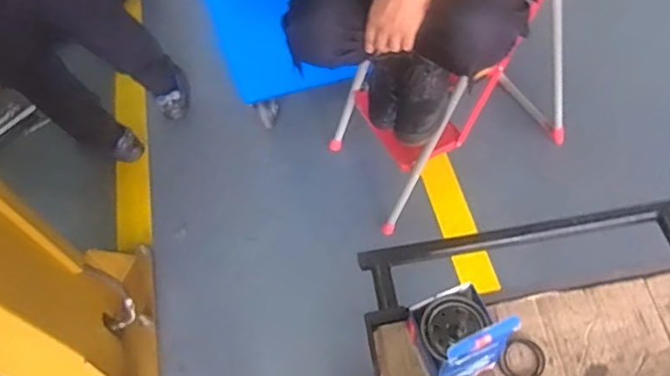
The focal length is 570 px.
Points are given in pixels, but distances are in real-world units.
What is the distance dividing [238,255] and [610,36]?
4.117ft

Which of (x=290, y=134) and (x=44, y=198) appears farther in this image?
(x=290, y=134)

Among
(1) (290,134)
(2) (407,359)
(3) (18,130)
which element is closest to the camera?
(2) (407,359)

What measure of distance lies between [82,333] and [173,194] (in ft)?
1.731

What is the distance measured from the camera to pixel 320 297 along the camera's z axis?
159.0cm

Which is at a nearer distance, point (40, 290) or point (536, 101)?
point (40, 290)

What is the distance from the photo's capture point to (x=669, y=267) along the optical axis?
0.701 m

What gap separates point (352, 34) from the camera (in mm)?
1012

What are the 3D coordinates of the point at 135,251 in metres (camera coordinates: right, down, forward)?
(-0.586, 0.187, 1.730)

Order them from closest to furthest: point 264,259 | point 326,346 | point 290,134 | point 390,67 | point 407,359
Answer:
point 407,359, point 390,67, point 326,346, point 264,259, point 290,134

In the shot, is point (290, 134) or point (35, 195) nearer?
point (35, 195)

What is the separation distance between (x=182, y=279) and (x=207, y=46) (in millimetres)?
723

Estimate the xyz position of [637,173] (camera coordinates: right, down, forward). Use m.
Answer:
(0.882, -0.044, 1.613)

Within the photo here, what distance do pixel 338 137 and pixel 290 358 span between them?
0.697m

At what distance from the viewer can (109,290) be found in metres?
1.534

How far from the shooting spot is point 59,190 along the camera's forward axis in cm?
163.7

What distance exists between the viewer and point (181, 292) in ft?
5.599

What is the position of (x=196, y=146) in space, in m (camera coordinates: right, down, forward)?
(-0.449, -0.136, 1.902)

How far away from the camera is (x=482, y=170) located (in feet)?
6.312

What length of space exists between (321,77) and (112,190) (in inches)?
29.74

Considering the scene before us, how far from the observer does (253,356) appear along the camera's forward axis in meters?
1.576

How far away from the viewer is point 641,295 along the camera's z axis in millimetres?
691

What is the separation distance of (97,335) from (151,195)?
0.515 metres
